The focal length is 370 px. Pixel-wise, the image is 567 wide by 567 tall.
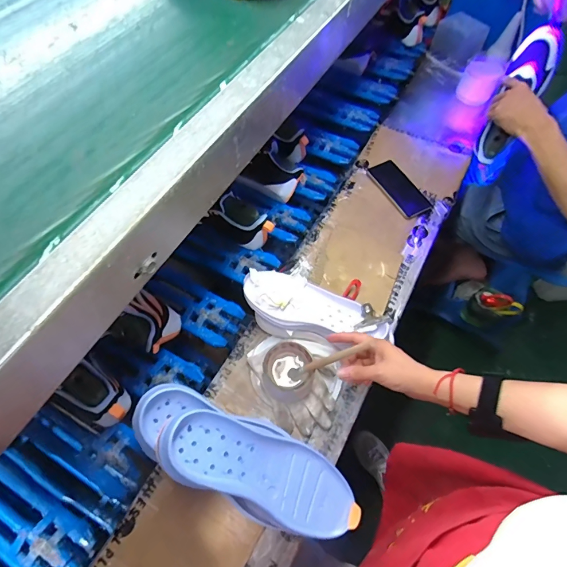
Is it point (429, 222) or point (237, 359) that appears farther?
point (429, 222)

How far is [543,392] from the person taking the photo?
388mm

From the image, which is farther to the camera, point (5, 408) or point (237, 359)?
point (237, 359)

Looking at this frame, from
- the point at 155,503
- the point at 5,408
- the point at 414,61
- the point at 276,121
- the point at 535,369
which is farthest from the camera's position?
the point at 535,369

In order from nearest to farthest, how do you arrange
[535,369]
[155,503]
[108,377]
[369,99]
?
[155,503] → [108,377] → [369,99] → [535,369]

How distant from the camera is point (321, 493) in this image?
0.491 meters

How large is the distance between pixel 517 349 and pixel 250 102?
1.468 m

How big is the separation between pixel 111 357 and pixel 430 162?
0.819 meters

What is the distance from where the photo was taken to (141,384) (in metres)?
0.659

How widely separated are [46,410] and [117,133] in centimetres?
47.9

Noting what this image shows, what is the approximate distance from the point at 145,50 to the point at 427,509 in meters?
0.728

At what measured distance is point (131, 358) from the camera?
67.8cm

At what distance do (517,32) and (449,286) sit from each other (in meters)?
0.817

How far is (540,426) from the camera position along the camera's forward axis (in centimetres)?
38.8

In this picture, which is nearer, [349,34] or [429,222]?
[349,34]

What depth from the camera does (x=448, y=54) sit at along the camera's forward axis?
107.0 cm

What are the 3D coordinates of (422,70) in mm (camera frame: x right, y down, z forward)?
(427, -653, 1119)

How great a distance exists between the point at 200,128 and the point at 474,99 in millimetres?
961

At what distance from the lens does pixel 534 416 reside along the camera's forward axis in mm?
390

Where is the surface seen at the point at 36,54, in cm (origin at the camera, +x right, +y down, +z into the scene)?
(-29.7, -27.6, 44.4)

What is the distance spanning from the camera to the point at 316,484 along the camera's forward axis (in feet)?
1.625

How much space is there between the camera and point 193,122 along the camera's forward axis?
37.7 centimetres

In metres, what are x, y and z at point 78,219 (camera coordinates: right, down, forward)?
(-0.175, -0.055, 0.315)
